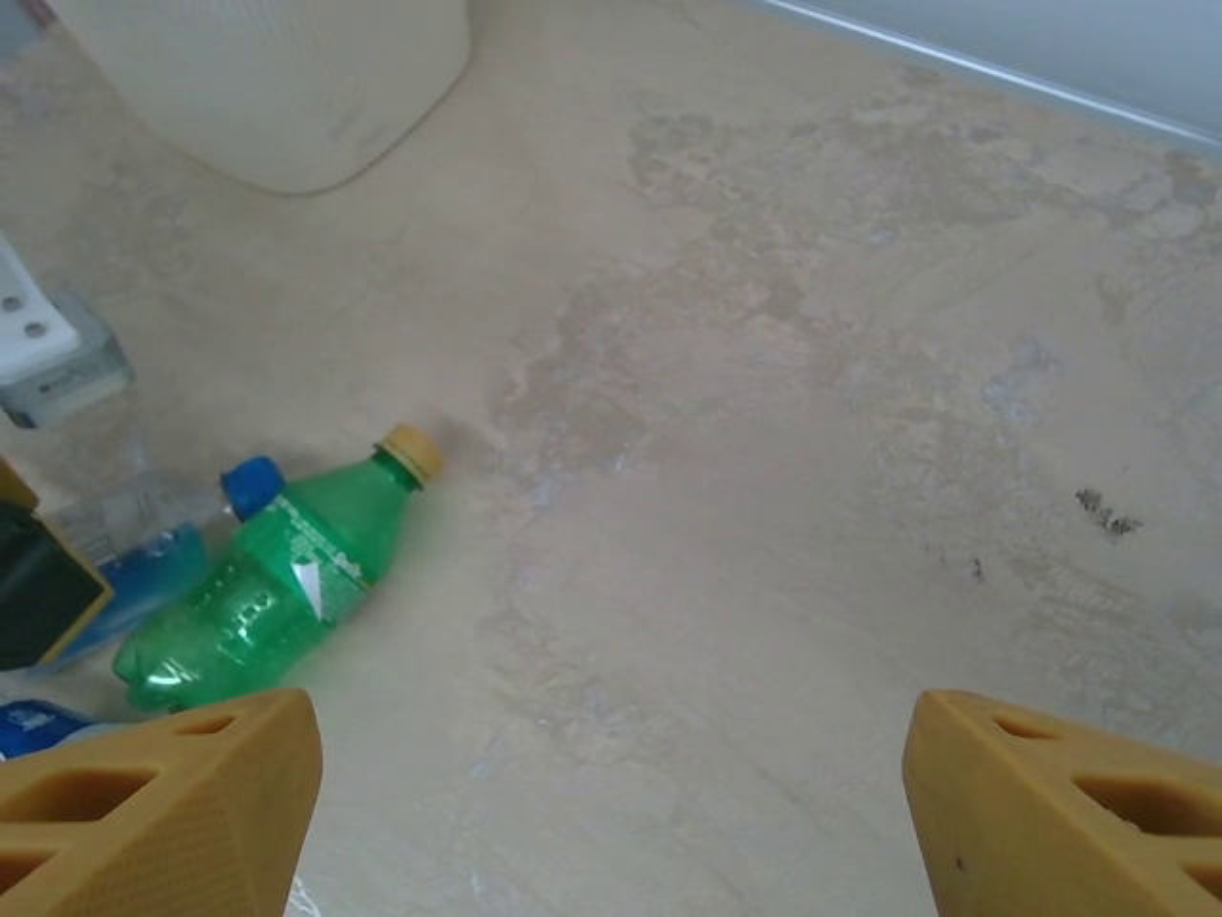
What width must the gripper clear to close on the green bottle in cm?
5.9
Find the depth of the green bottle. I need it in cm.
31.4
How far into the scene is the yellow cap, counting from the camera in cm?
35.4
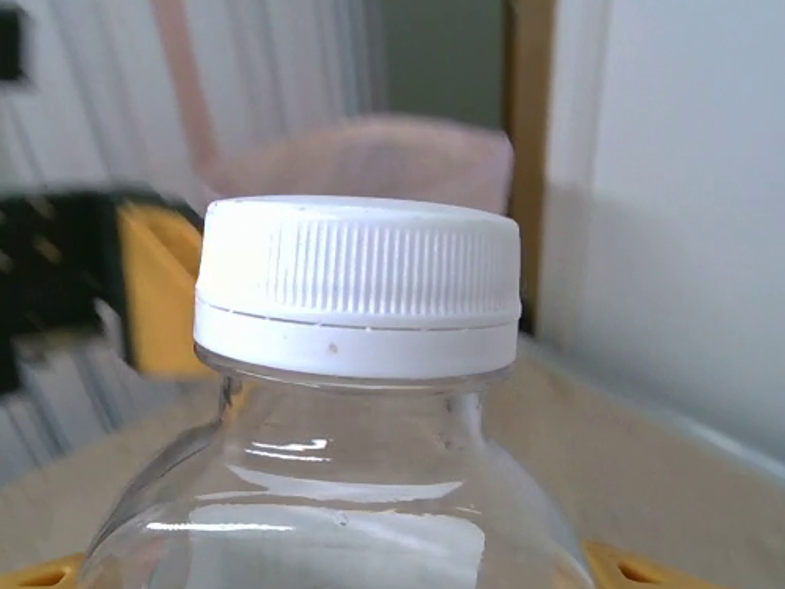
What width must the gripper clear to close on the white ribbed cap in cm?
1.9
Find the depth of the white ribbed cap. I need it in cm.
6.5
